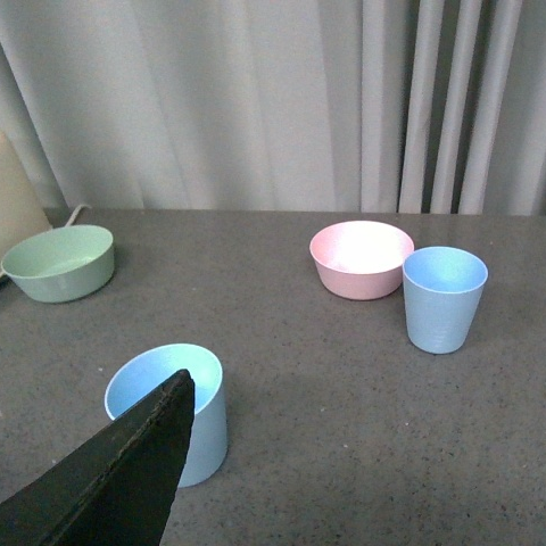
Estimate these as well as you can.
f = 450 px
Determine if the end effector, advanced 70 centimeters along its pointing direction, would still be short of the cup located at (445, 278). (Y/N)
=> N
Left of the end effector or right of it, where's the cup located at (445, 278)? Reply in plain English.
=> To center on the cup located at (445, 278), the arm must translate right.
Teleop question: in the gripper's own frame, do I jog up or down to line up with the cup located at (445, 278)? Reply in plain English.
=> To aim directly at the cup located at (445, 278), the end effector must shift, in its own frame, down.
